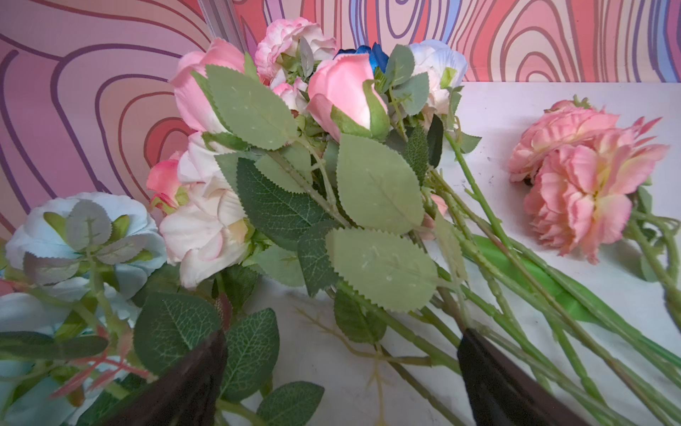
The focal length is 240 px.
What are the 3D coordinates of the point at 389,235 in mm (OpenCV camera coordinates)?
(22, 11, 111)

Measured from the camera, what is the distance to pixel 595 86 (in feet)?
1.02

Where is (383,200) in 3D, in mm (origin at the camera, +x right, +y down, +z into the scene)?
(22, -5, 130)

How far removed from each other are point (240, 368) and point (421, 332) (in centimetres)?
10.9

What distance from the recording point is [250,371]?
0.12m

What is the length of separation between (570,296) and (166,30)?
1.588 feet

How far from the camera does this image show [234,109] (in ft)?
0.44

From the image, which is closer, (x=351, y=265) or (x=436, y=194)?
(x=351, y=265)

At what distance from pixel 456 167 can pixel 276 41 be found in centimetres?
20.8

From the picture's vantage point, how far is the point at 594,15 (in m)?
0.30

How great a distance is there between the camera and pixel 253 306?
0.17m

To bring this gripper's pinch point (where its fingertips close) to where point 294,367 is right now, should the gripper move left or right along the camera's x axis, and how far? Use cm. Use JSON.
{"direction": "left", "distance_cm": 3.0}

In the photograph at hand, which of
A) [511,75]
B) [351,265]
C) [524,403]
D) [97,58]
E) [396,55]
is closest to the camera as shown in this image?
[524,403]

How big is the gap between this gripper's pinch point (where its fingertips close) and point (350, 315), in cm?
4.6

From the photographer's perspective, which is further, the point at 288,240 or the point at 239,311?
the point at 239,311

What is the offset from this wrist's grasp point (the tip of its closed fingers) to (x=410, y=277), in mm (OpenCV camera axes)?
(31, -22, 12)

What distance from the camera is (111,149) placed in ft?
0.86

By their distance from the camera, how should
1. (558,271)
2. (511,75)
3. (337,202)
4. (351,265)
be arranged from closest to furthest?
(351,265) < (337,202) < (558,271) < (511,75)

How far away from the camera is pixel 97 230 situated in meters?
0.17

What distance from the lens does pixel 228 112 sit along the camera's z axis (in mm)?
134

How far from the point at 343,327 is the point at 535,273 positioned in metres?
0.13

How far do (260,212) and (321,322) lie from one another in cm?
8.2

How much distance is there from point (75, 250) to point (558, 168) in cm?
32.0

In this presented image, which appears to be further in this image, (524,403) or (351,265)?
(351,265)

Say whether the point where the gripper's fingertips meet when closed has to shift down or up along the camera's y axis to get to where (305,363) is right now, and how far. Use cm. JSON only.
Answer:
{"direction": "down", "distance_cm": 4.0}

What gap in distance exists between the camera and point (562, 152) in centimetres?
15.3

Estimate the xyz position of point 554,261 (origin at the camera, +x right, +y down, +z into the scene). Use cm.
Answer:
(15.6, 3.6, 17.6)
